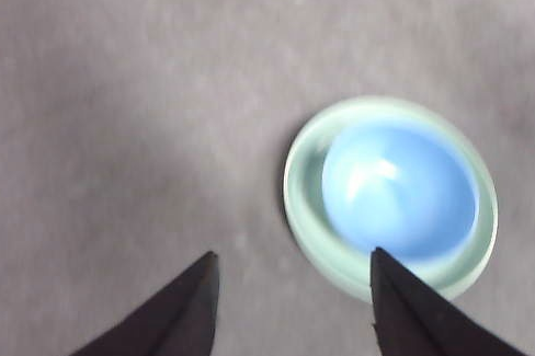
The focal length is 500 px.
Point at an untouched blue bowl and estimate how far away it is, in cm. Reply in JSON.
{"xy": [399, 187], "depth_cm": 48.2}
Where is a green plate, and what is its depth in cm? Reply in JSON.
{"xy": [343, 264], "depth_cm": 43.8}
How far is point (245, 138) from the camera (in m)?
0.487
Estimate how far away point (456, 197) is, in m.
0.450
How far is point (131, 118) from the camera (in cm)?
47.5
